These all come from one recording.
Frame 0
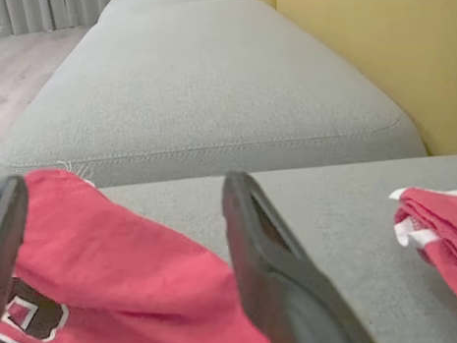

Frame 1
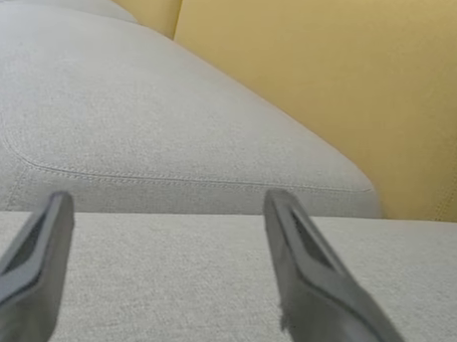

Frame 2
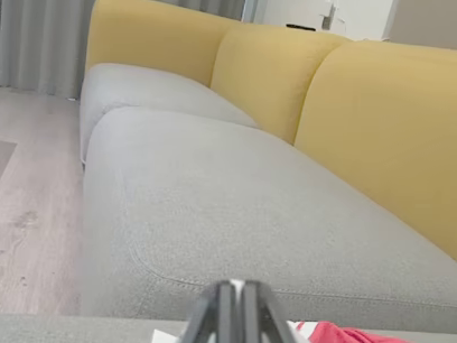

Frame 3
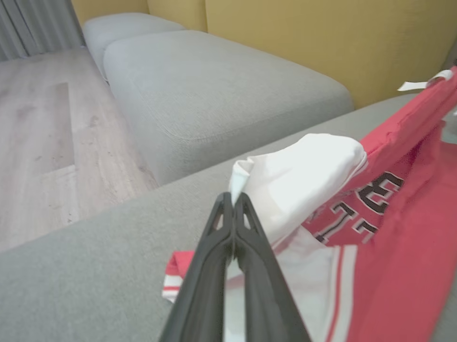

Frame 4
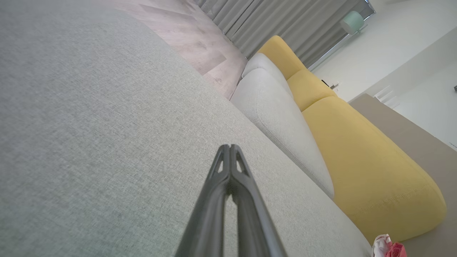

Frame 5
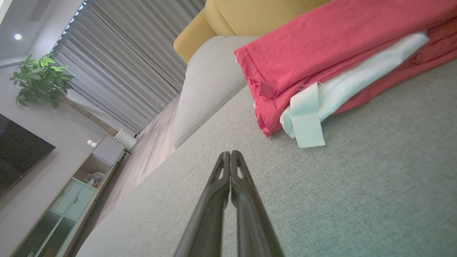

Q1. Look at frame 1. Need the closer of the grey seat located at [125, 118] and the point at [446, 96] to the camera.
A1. grey seat located at [125, 118]

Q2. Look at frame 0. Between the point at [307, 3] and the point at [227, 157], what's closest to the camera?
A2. point at [227, 157]

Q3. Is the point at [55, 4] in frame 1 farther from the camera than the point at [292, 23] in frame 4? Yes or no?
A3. No

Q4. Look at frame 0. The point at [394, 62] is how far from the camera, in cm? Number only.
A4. 73.8

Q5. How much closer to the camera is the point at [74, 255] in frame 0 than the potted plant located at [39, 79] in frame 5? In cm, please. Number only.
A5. 211.0

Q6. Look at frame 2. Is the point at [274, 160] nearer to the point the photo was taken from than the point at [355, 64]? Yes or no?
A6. Yes

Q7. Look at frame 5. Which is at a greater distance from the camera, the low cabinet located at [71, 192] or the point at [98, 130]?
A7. point at [98, 130]

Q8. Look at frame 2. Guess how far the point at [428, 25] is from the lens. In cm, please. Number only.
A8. 173.6

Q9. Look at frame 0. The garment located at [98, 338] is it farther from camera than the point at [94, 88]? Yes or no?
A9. No

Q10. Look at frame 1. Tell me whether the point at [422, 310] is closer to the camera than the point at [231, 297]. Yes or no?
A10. No

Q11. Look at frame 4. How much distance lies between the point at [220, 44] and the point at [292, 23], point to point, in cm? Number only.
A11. 151.0

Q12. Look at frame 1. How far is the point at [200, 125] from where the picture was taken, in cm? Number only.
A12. 66.7

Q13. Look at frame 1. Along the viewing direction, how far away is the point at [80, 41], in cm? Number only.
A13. 94.7

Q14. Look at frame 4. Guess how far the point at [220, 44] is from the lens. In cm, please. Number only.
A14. 244.8

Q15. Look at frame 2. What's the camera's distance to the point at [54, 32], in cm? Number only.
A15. 345.1

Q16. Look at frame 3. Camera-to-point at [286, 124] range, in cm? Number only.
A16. 55.7

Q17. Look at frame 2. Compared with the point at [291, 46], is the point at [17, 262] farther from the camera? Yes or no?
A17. No

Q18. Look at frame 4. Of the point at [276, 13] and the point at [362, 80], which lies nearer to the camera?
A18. point at [362, 80]

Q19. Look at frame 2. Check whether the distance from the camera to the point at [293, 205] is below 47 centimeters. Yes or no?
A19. No

